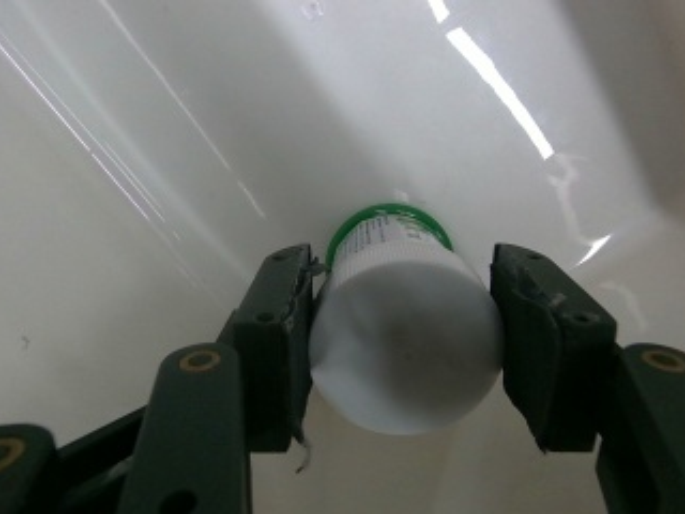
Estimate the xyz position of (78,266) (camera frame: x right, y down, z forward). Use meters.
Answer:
(-0.083, 0.003, 0.150)

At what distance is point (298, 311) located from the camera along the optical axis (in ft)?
0.270

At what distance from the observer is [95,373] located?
0.164 m

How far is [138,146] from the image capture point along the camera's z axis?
0.136 meters

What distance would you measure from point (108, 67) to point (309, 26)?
56 millimetres

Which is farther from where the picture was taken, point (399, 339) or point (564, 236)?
point (564, 236)

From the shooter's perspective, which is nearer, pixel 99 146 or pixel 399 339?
pixel 399 339

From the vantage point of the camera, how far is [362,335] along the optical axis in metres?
0.083

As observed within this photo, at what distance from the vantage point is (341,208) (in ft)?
0.461

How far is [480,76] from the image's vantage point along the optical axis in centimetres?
12.7

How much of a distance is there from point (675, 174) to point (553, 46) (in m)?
0.054

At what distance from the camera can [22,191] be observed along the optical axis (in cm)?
14.2

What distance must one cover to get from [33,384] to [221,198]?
3.85 inches

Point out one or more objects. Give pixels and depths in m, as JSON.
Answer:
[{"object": "white bottle", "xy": [399, 326], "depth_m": 0.082}]

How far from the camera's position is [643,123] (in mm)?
129

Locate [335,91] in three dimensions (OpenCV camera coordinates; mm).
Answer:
(-2, -46, 130)

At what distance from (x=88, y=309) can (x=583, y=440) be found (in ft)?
0.482
